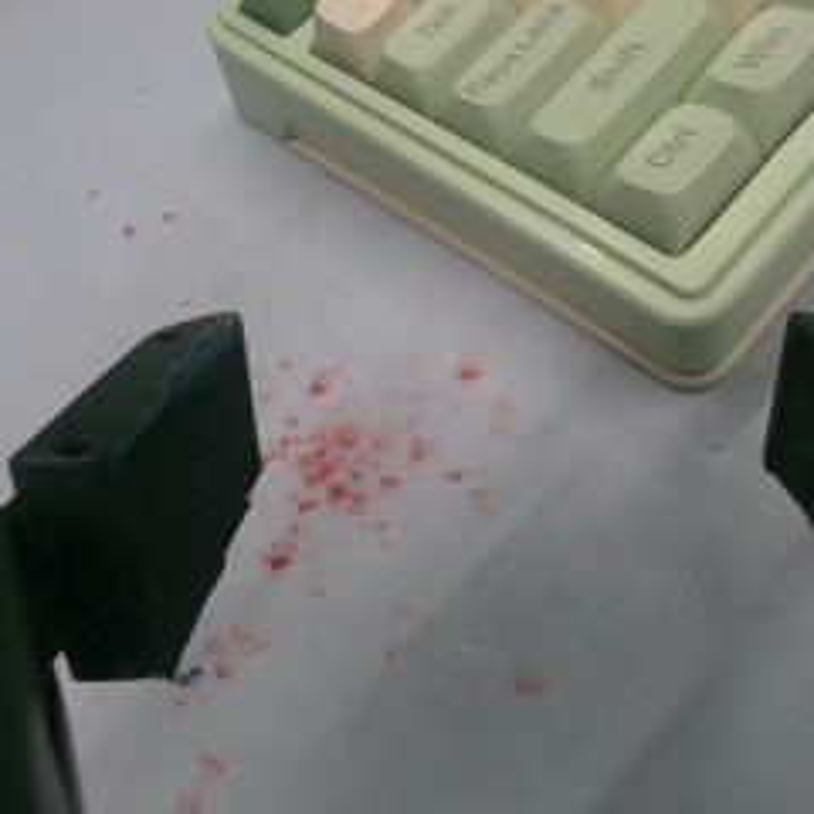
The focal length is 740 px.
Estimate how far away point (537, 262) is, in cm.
13.1
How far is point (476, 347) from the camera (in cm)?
14.5
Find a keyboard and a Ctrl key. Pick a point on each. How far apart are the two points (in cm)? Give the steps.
Keyboard: pixel (642, 147), depth: about 11.7 cm
Ctrl key: pixel (693, 161), depth: about 11.3 cm
Gap in the image plane: about 0.8 cm
Depth gap = 11.7 - 11.3 = 0.4 cm
Distance = sqrt(gap in the image plane^2 + depth gap^2) = sqrt(0.8^2 + 0.4^2) = 0.9 cm
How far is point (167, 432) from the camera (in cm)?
8.1
